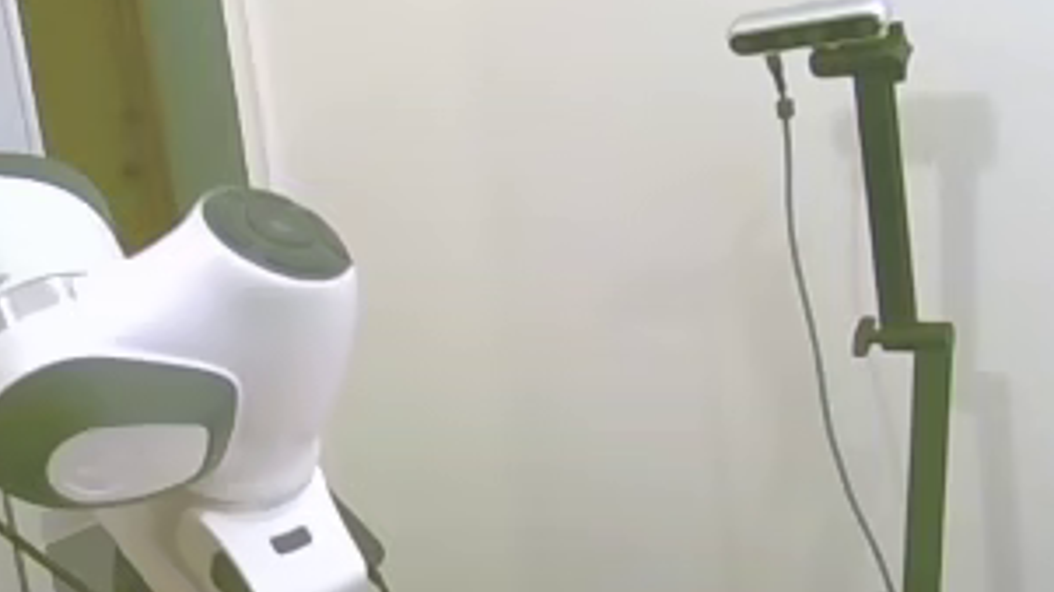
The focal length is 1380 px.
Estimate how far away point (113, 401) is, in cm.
55.6
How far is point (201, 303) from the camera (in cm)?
57.2
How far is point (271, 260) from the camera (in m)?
0.574
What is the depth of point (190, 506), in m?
0.652
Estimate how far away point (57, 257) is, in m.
0.592
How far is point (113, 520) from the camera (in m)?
0.770
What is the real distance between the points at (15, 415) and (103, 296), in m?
0.061
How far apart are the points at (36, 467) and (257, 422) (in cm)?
10.2
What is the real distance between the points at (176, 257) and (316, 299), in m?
0.061
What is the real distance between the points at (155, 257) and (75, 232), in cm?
5.4
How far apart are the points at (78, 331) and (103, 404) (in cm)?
3.2
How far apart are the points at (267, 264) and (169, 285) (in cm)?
4.1
